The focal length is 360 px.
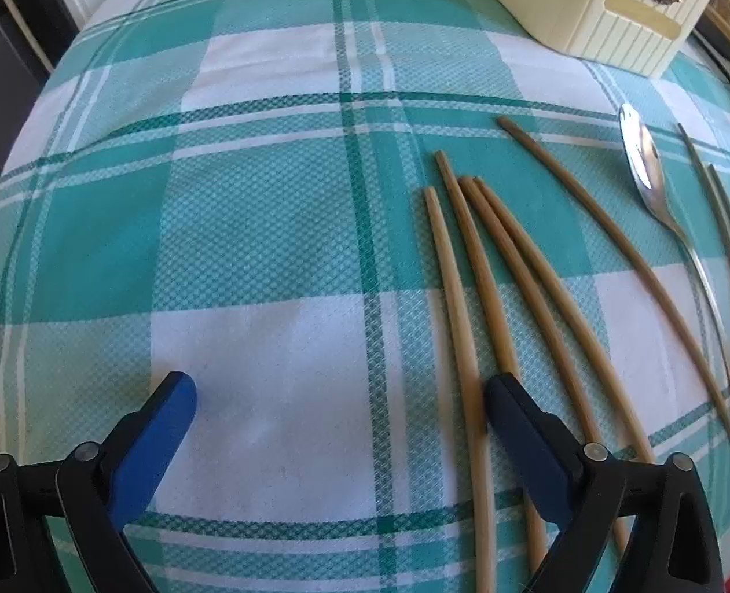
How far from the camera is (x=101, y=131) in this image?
0.456ft

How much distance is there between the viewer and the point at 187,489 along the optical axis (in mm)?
98

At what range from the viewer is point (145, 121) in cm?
14.1

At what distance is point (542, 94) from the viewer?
0.162 meters

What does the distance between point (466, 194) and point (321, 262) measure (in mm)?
65

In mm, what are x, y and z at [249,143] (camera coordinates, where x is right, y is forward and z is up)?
(-49, 138, 66)

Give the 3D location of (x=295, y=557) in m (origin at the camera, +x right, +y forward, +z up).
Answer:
(-0.021, 0.094, -0.087)

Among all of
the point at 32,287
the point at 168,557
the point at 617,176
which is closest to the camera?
the point at 168,557

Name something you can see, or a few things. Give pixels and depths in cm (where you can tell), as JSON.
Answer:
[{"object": "steel spoon", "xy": [648, 177]}, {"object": "teal checked cloth", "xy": [255, 216], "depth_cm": 12.9}]

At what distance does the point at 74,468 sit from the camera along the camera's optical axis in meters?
0.055

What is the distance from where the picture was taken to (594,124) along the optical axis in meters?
0.160

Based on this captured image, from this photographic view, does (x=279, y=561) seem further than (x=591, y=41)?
No

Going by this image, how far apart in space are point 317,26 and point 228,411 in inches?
8.21

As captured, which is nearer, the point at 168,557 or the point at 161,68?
the point at 168,557

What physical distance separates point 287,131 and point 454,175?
7.4 centimetres

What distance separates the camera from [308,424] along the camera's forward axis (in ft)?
0.357

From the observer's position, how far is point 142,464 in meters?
0.071

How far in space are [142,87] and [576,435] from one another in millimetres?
272
